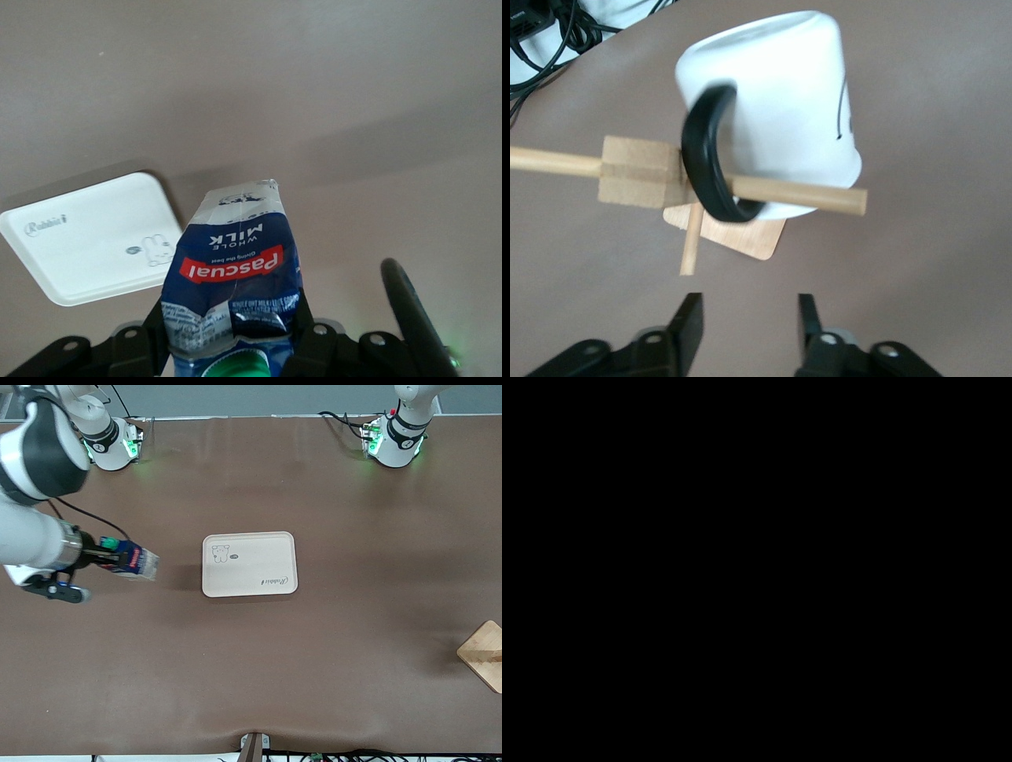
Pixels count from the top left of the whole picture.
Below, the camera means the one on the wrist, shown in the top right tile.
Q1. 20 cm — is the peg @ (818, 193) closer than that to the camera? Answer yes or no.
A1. Yes.

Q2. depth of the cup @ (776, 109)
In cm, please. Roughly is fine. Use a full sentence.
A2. The cup @ (776, 109) has a depth from the camera of 15 cm.

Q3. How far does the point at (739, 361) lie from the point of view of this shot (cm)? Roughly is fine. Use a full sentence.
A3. In camera coordinates, the point at (739, 361) has a depth of 46 cm.

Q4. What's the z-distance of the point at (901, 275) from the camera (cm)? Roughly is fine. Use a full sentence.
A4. The estimated depth of the point at (901, 275) from the camera is 46 cm.

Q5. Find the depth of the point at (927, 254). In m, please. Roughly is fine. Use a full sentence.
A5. The point at (927, 254) has a depth from the camera of 0.45 m.

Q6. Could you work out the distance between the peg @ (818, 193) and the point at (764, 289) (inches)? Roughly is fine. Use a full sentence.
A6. The segment joining the peg @ (818, 193) and the point at (764, 289) has a length of 14 in.

